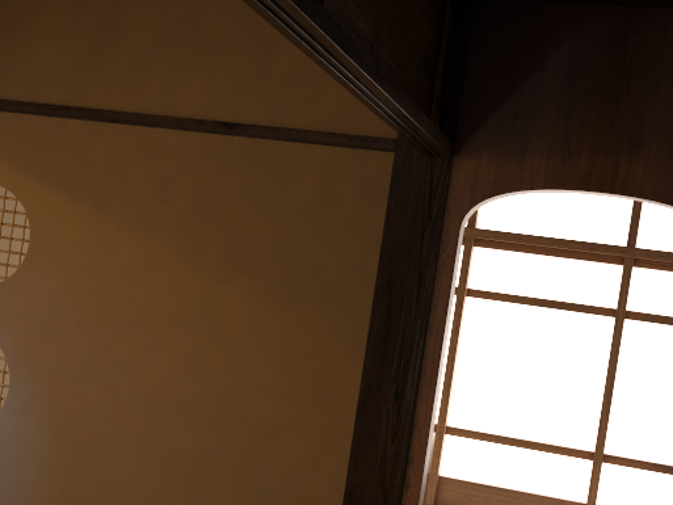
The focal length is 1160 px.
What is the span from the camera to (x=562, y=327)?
1232 cm

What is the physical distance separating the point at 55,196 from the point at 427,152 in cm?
152

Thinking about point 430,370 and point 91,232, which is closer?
point 430,370

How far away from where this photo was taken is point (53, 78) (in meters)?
4.66

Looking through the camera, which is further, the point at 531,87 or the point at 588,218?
the point at 588,218

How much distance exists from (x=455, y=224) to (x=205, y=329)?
3.37ft

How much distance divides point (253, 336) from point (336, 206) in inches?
22.8

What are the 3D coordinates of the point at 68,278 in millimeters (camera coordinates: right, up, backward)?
(-1068, -104, -4583)

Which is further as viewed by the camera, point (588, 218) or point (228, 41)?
point (588, 218)

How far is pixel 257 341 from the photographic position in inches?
172

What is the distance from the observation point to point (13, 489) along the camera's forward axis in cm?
458

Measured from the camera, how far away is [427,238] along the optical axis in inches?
167

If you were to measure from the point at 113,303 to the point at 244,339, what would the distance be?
1.85 feet

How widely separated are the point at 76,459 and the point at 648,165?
2.41 meters

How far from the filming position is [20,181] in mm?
4666

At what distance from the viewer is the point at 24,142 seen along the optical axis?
4.67 metres

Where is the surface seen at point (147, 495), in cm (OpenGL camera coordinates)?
(-73, -94, -444)

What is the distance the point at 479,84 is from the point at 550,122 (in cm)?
29

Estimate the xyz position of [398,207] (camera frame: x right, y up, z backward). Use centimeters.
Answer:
(22, 16, -427)

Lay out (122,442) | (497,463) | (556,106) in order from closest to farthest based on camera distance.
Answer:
(556,106) < (122,442) < (497,463)

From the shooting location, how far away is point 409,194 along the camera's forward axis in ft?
14.0

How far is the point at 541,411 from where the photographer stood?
12245 mm

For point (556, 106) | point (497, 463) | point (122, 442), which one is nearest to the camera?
point (556, 106)
